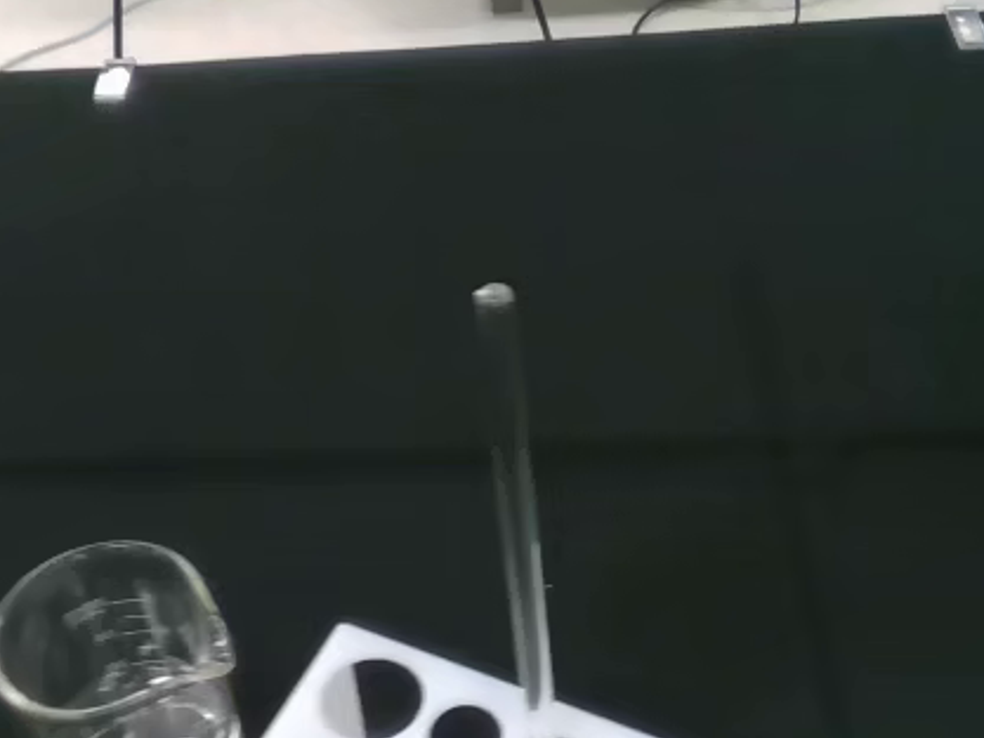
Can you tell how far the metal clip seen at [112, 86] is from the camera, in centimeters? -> 86.5
